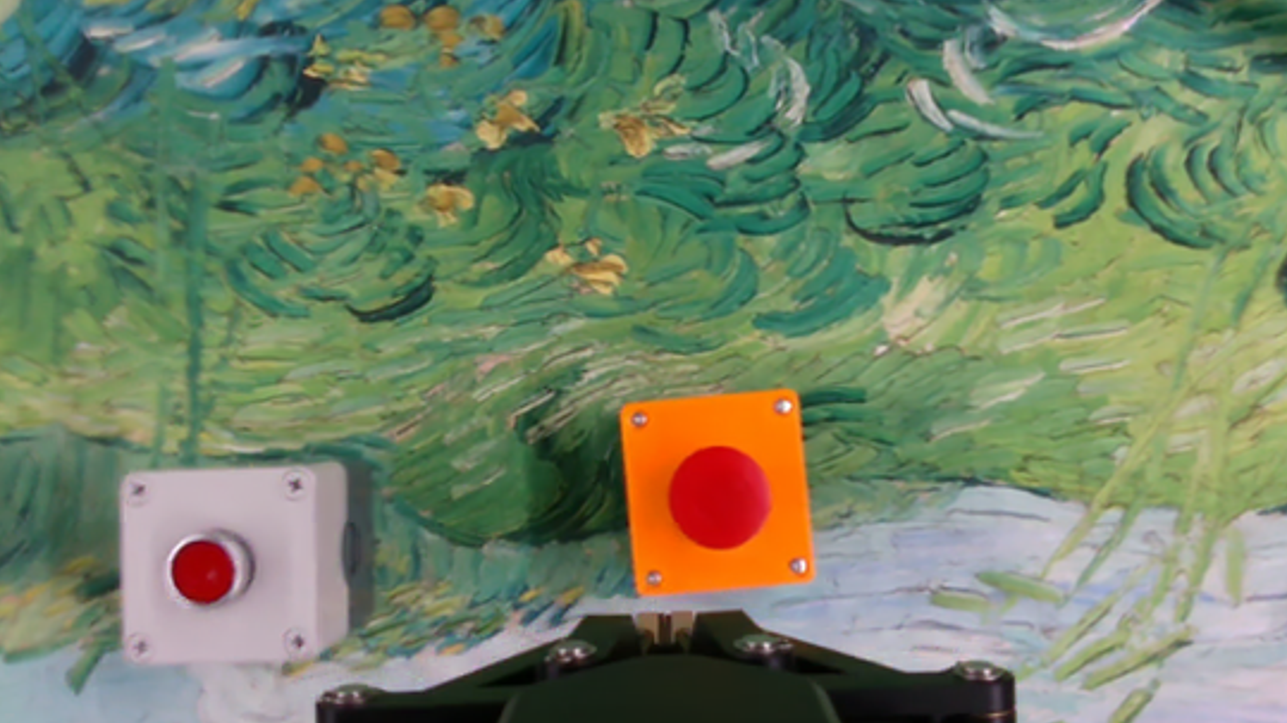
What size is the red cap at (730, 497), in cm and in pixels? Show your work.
Actual size ≈ 3.8 cm
Endpoints: (669, 497), (770, 497)
Size in pixels = 770 - 669 = 101 px
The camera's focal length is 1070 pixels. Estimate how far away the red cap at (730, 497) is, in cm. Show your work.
Distance = focal length × actual size / size in pixels = 1070 × 3.8 / 101 = 40.3 cm
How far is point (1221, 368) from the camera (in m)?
0.499
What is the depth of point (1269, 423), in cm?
49.7
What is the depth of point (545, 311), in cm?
50.2
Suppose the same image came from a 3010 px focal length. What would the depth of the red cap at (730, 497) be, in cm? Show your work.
Distance = focal length × actual size / size in pixels = 3010 × 3.8 / 101 = 113.2 cm
